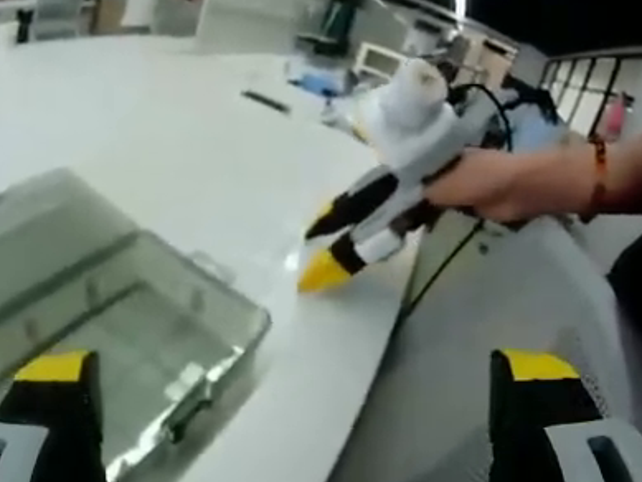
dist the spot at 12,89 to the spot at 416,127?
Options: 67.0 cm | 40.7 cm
67.0 cm
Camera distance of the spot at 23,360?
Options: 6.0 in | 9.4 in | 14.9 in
6.0 in
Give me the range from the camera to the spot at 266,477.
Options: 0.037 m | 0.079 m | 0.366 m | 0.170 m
0.170 m
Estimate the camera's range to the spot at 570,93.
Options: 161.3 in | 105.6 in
161.3 in
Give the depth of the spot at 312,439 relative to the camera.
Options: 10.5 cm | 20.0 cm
20.0 cm
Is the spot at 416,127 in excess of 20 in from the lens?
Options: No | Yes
No
